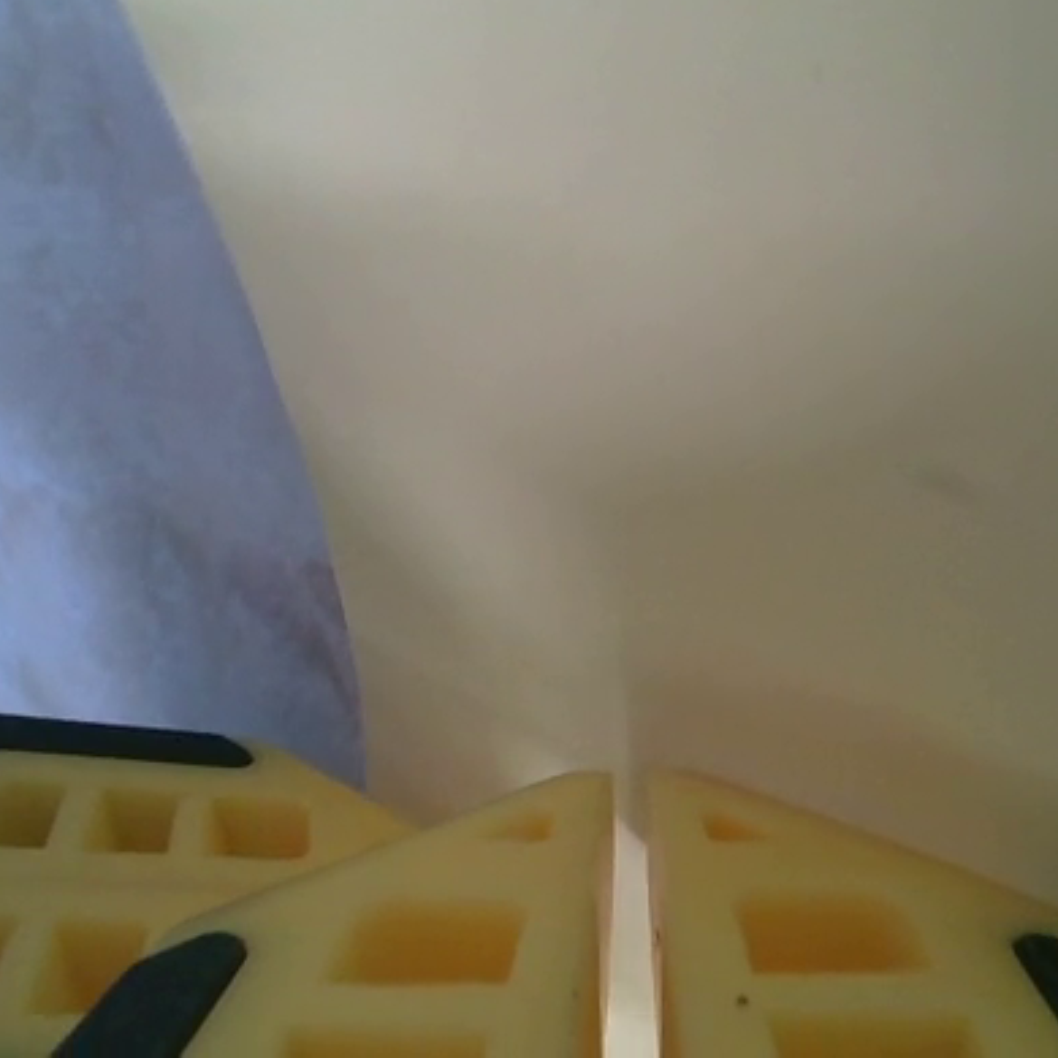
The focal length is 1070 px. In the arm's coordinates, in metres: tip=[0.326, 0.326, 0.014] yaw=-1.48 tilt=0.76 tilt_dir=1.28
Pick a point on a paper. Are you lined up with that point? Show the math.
Paper: pixel (845, 164)
Going straight down, the gripper lands at: (660, 804)
Offset right in the image ≈ 0.017 m
Offset up in the image ≈ 0.056 m
Image right, in the arm's axes = (cos(yaw), sin(yaw)) = (cos(-1.48), sin(-1.48)) = (0.091, -0.996)
Image up, in the arm's axes = (-sin(yaw), cos(yaw)) = (0.996, 0.091)
Move = offset right × image right + offset up × image up = 0.017 × (0.091, -0.996) + 0.056 × (0.996, 0.091) = (0.057, -0.012) m
Goal = tip + move = (0.326, 0.326) + (0.057, -0.012) = (0.383, 0.314) m
Distance to move = √(0.057² + (-0.012)²) = 0.058 m
Lined up (within 0.02 m)? 0.058 ≥ 0.02, so no
